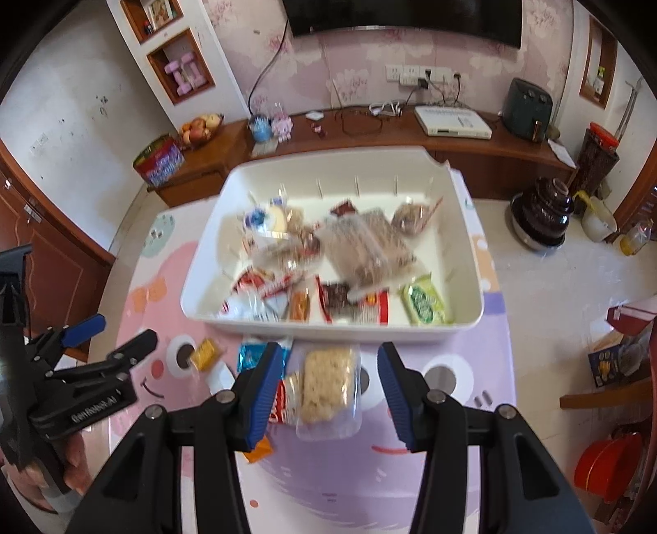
**Question:** Along the viewing direction, how far away is pixel column 178, row 273?
**Answer:** 38.8 centimetres

**Question:** From the camera's point of view, is pixel column 259, row 111 or pixel column 189, row 386 farther away?
**Answer:** Pixel column 259, row 111

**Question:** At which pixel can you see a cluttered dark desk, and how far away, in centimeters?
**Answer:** Can't see any cluttered dark desk

**Question:** How much is the distance from the wooden sideboard at column 369, row 131 to pixel column 189, row 256?
**Answer:** 92.5 centimetres

